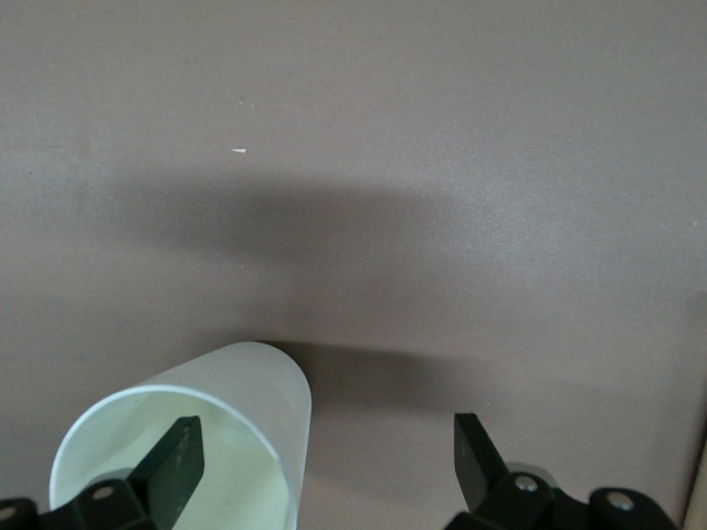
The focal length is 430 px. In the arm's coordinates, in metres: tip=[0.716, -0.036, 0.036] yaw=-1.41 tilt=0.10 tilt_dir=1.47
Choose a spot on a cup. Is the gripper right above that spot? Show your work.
Cup: at (238, 415)
Going straight down, the gripper lands at: (339, 387)
Offset right in the picture ≈ -0.019 m
Offset up in the picture ≈ 0.021 m, after correcting for the viewing angle (in raw pixels, the point is below the landing spot)
Picture right, in the arm's axes = (cos(yaw), sin(yaw)) = (cos(-1.41), sin(-1.41)) = (0.160, -0.987)
Picture up, in the arm's axes = (-sin(yaw), cos(yaw)) = (0.987, 0.160)
Move = offset right × picture right + offset up × picture up = -0.019 × (0.160, -0.987) + 0.021 × (0.987, 0.160) = (0.018, 0.022) m
Goal = tip + move = (0.716, -0.036) + (0.018, 0.022) = (0.734, -0.014) m
Length of the move = √(0.018² + 0.022²) = 0.028 m
Lined up (within 0.02 m)? 0.028 ≥ 0.02, so no
